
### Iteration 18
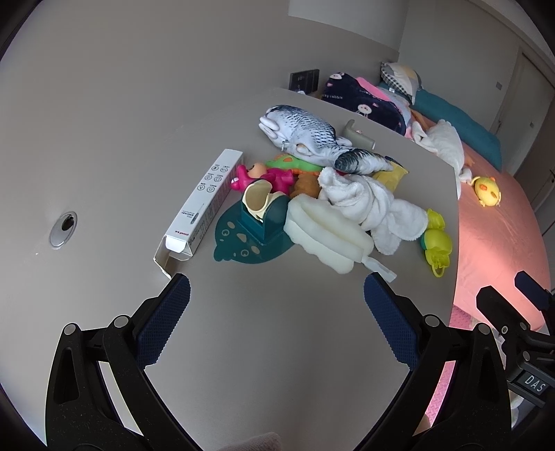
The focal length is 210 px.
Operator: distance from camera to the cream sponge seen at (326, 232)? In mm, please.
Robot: 171 mm.
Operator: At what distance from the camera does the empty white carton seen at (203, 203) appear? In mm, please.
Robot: 198 mm.
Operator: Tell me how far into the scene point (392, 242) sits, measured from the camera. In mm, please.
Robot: 217 mm.

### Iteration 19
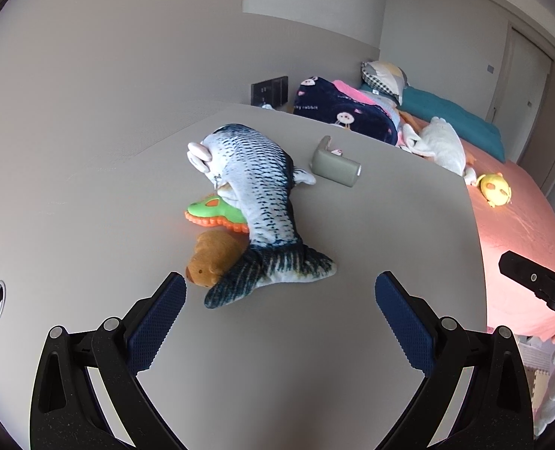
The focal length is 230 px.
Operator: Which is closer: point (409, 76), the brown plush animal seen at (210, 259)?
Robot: The brown plush animal seen at (210, 259).
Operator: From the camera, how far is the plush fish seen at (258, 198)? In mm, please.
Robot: 169 mm.
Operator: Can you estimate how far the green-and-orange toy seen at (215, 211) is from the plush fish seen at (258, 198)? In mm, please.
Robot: 45 mm.
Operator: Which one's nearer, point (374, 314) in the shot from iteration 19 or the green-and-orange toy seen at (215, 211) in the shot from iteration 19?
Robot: Point (374, 314) in the shot from iteration 19.
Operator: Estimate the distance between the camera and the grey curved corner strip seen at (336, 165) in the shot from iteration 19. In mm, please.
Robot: 251 mm.
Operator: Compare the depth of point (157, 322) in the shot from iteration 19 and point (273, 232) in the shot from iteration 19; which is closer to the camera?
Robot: Point (157, 322) in the shot from iteration 19.
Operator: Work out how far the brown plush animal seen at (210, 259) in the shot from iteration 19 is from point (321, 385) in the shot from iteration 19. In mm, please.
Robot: 110 mm.
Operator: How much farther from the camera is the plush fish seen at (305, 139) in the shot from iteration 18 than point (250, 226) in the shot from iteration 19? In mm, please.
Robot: 73 mm.
